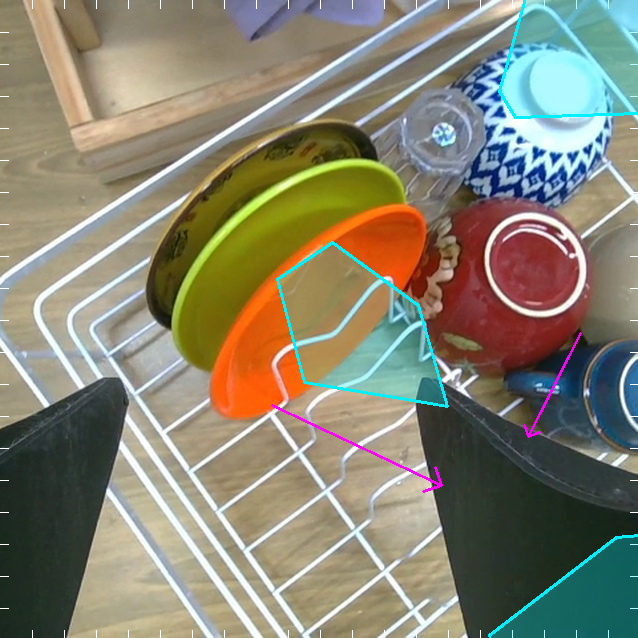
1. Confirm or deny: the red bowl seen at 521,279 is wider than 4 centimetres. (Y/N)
Y
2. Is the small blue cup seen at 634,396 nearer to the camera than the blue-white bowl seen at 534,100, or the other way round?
the small blue cup
